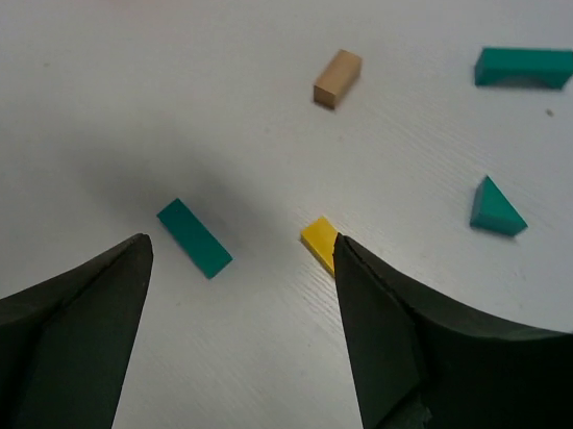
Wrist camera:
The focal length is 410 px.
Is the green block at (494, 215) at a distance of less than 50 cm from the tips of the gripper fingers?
Yes.

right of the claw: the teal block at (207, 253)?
No.

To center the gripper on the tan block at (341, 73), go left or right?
Right, that's it.

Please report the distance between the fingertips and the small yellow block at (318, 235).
Something like 18.8 cm.

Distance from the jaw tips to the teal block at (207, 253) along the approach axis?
About 10.0 cm, forward only.

